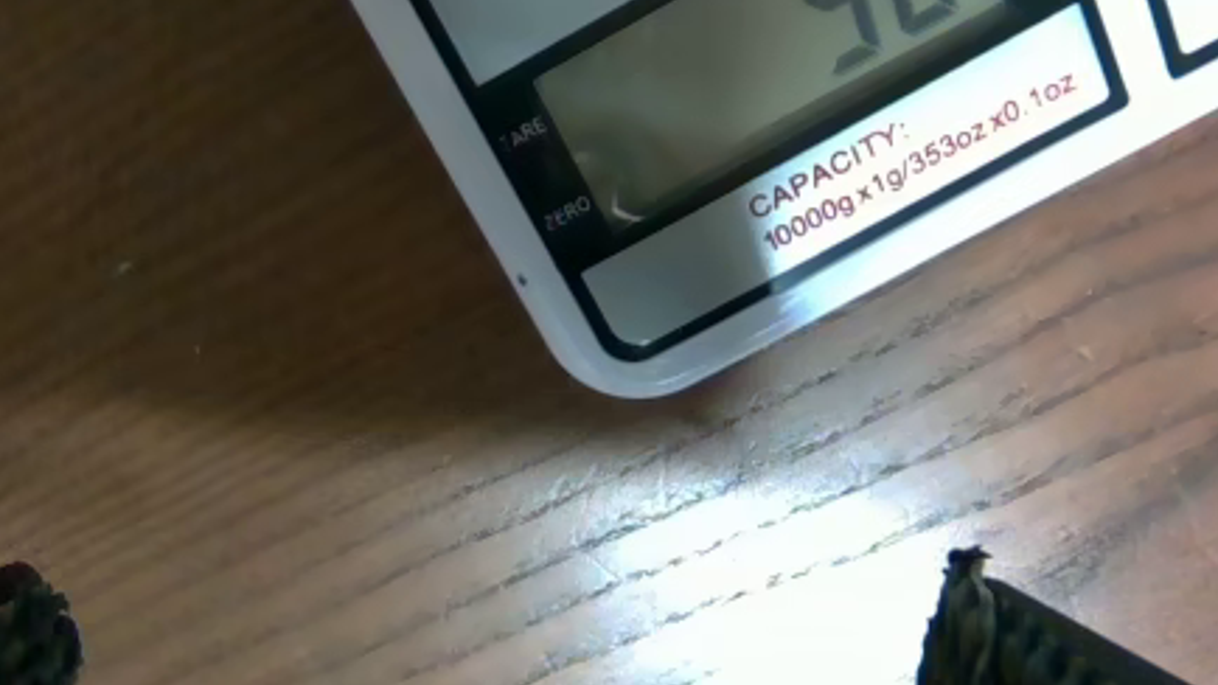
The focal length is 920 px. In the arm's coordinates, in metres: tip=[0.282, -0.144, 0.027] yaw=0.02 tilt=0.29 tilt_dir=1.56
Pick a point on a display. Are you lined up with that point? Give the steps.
Display: at (809, 26)
Going straight down, the gripper lands at: (491, 496)
Gap right in the image ≈ 0.035 m
Gap up in the image ≈ 0.063 m
Image right, in the arm's axes = (cos(yaw), sin(yaw)) = (cos(0.02), sin(0.02)) = (1.000, 0.020)
Image up, in the arm's axes = (-sin(yaw), cos(yaw)) = (-0.020, 1.000)
Move = gap right × image right + gap up × image up = 0.035 × (1.000, 0.020) + 0.063 × (-0.020, 1.000) = (0.034, 0.064) m
Goal = tip + move = (0.282, -0.144) + (0.034, 0.064) = (0.316, -0.080) m
Length of the move = √(0.034² + 0.064²) = 0.072 m
Lined up (within 0.02 m)? 0.072 ≥ 0.02, so no
